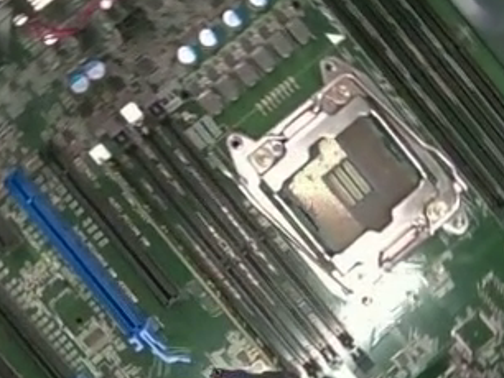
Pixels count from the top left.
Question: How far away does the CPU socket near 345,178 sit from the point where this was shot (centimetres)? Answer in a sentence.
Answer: Seen from the camera, the CPU socket near 345,178 lies at a depth of 30.1cm.

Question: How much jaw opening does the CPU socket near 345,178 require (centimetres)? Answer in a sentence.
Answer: The estimated width of the CPU socket near 345,178 is 8.3cm.

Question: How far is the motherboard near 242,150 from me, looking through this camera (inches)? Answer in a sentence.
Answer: Along the camera's viewing axis, the motherboard near 242,150 is 11.8in out.

